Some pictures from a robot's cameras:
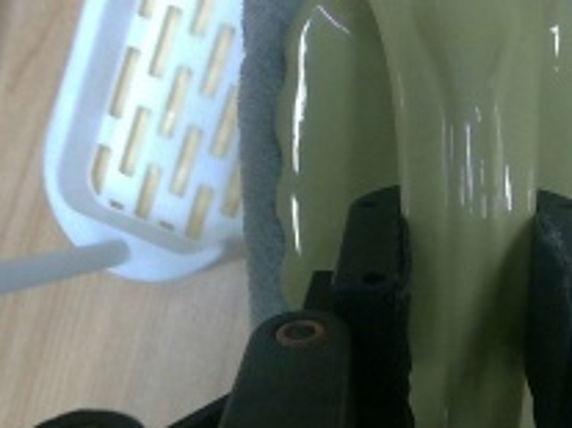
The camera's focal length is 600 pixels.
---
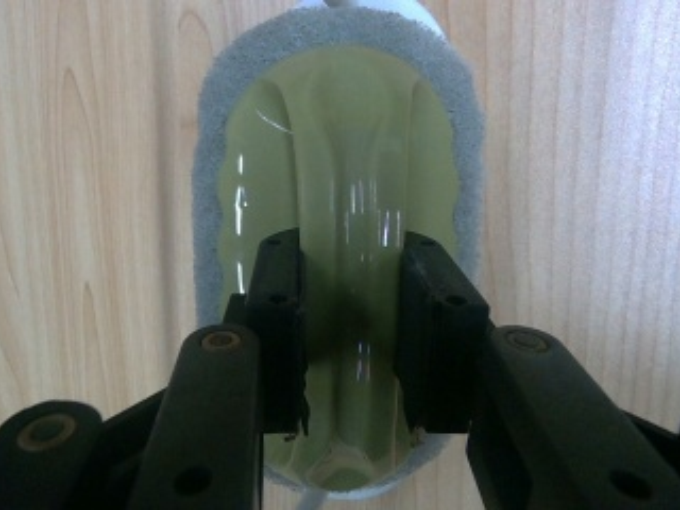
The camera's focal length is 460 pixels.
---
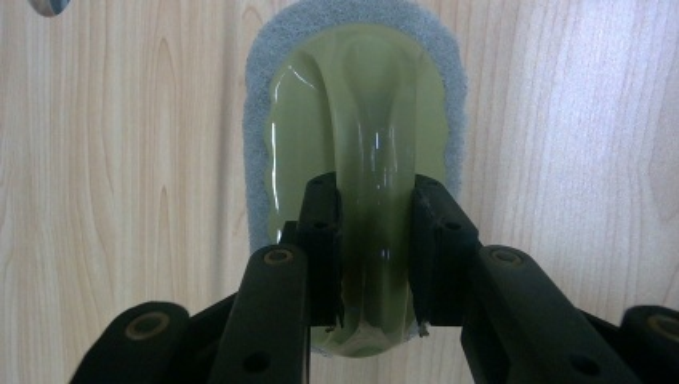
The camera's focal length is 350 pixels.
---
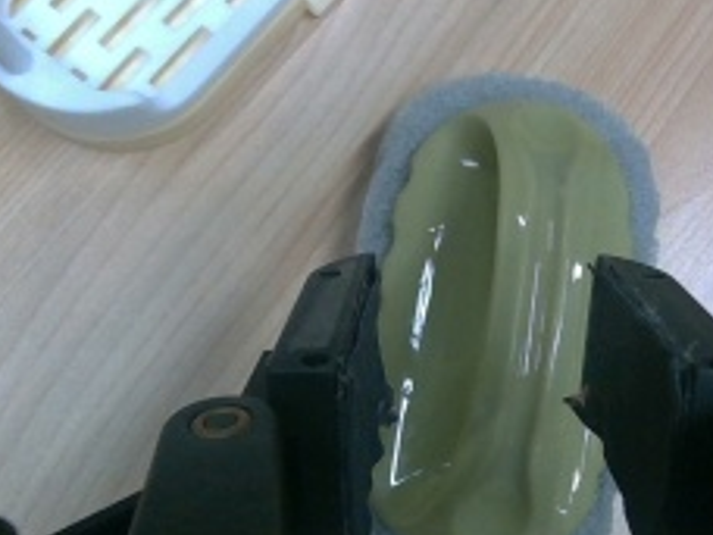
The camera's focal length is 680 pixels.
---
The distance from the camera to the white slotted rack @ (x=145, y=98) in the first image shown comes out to 20 centimeters.
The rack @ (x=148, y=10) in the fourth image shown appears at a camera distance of 20 centimeters.
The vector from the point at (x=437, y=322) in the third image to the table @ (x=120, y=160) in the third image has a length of 25 centimeters.
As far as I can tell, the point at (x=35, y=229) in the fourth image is 20 centimeters from the camera.
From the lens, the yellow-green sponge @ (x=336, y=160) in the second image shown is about 9 centimeters away.
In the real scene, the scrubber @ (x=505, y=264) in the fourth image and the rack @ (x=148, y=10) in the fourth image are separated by 13 centimeters, point to point.
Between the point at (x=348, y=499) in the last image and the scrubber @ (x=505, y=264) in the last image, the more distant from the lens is the scrubber @ (x=505, y=264) in the last image.
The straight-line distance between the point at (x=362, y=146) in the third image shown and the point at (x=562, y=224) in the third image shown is 13 centimeters.
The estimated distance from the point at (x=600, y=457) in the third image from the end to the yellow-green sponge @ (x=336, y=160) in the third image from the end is 7 centimeters.
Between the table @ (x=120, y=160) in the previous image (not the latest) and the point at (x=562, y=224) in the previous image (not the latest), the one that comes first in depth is the point at (x=562, y=224) in the previous image (not the latest).
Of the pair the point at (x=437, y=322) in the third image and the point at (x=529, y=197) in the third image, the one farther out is the point at (x=529, y=197) in the third image.
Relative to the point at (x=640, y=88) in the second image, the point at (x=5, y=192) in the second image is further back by 7 centimeters.
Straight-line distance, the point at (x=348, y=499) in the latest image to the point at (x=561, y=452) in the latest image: 8 centimeters.
